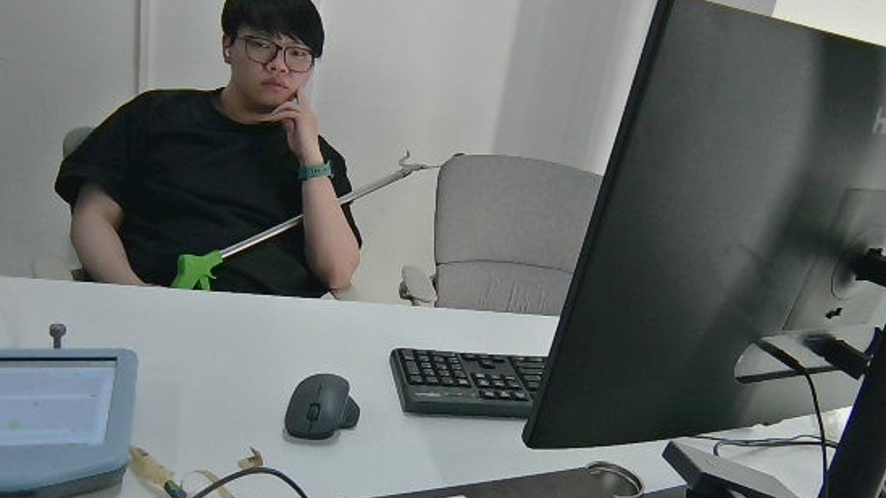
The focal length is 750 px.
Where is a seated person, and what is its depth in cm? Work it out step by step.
Position in the image: (208, 179)
Opposite edges: (56, 179), (319, 133)
Apparent size = √((319 - 56)² + (179 - 133)²) = 267 px
Physical size ≈ 50.9 cm
Depth = focal length × physical size / apparent size = 750 × 50.9 / 267 = 143.0 cm
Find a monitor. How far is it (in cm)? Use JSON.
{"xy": [738, 226], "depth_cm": 51.6}
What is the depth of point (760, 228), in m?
0.527
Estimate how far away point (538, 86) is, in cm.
227.6
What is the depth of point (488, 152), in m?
2.331
